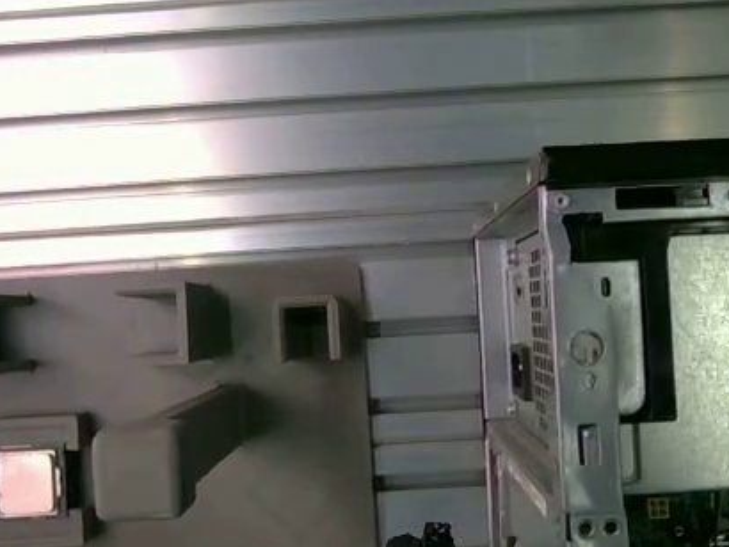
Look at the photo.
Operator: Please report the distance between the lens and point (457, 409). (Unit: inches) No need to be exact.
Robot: 14 inches or so.
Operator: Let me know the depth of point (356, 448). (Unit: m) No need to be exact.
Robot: 0.36 meters.
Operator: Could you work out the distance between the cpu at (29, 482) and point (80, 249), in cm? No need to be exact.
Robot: approx 12 centimeters
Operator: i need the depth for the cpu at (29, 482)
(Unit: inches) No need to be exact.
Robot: The depth is 14 inches.
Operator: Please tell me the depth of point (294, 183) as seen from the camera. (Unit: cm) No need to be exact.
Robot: 37 centimeters, roughly.
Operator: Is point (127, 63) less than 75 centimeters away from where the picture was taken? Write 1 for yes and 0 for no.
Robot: 1
